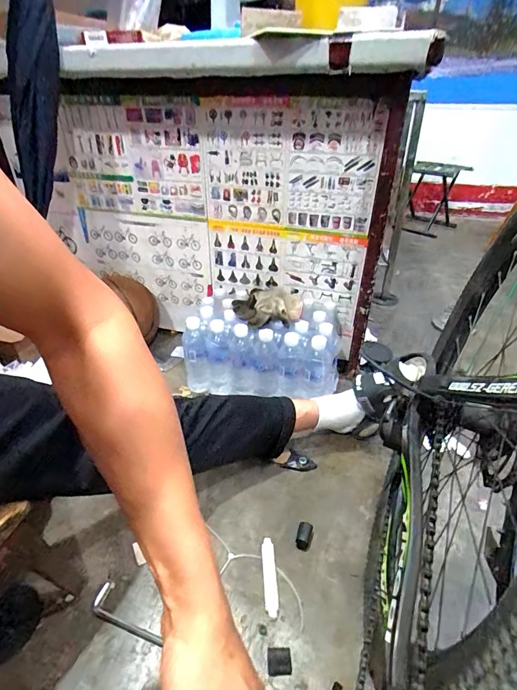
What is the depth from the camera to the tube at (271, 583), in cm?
63.6
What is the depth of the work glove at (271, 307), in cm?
93.2
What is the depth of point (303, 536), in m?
0.685
